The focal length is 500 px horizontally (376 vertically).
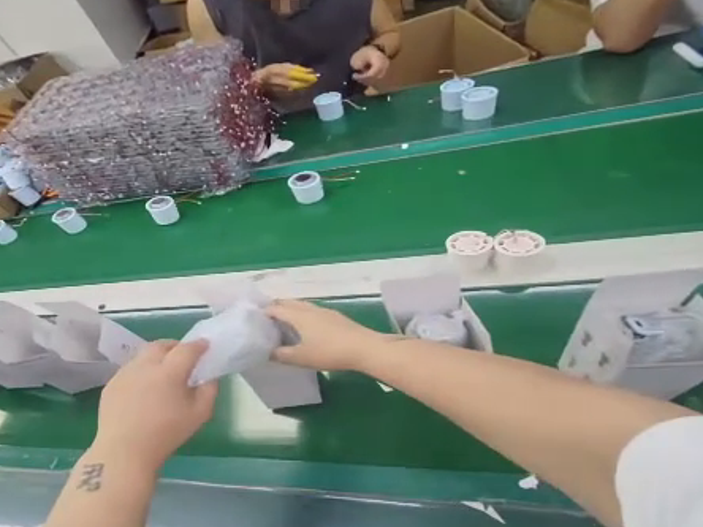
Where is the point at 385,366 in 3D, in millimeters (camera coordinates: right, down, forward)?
(22, 107, 402)

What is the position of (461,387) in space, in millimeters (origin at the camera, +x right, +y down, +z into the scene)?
(69, 113, 361)

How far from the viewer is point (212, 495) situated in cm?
56.0

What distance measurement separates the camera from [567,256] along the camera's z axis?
0.754 metres

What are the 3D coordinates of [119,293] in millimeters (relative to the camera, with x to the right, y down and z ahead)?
(-293, 51, 577)

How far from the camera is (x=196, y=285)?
22.38 inches

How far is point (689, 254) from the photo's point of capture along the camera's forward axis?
0.760m

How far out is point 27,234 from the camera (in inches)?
41.63

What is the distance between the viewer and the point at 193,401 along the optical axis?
1.156 ft

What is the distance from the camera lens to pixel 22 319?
1.817ft

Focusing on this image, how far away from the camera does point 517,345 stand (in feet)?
2.927

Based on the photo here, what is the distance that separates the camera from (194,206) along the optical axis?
978 millimetres
